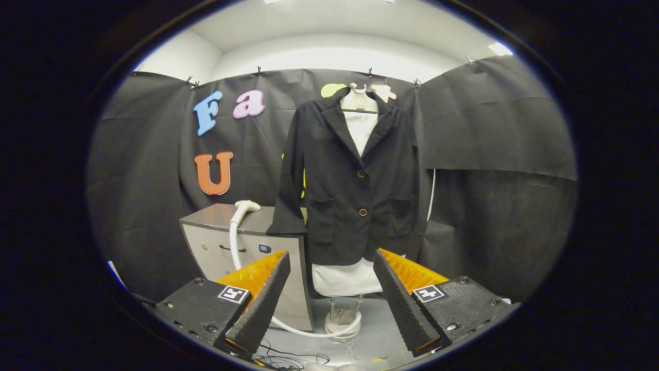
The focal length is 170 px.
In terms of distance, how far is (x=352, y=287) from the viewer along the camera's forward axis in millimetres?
500

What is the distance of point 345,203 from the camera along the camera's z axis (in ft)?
1.576

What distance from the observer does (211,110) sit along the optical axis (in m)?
0.785

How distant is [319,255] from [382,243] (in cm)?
20.8

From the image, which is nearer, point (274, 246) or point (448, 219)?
point (274, 246)

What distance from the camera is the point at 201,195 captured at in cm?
85.8

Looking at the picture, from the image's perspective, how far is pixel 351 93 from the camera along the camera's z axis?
520mm

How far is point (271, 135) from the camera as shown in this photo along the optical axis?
88.7cm

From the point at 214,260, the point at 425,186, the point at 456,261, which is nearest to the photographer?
the point at 214,260

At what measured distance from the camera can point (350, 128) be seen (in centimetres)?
50.2

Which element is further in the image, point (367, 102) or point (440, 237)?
point (440, 237)

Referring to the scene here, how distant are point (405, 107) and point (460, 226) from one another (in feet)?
3.264

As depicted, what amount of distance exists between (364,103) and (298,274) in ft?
2.490

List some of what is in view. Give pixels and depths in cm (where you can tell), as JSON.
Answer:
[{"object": "black jacket", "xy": [350, 190], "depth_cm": 48.2}, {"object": "white form", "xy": [360, 126], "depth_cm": 50.6}, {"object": "pale floor", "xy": [380, 324]}, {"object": "grey cabinet", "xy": [242, 241], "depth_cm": 48.2}]

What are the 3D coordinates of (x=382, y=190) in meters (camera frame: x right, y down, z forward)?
(0.151, 0.012, 0.502)

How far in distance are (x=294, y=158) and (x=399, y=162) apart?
347 millimetres

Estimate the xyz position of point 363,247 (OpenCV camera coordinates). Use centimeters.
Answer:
(9.1, 21.2, 47.9)

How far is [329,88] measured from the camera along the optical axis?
89.4 centimetres
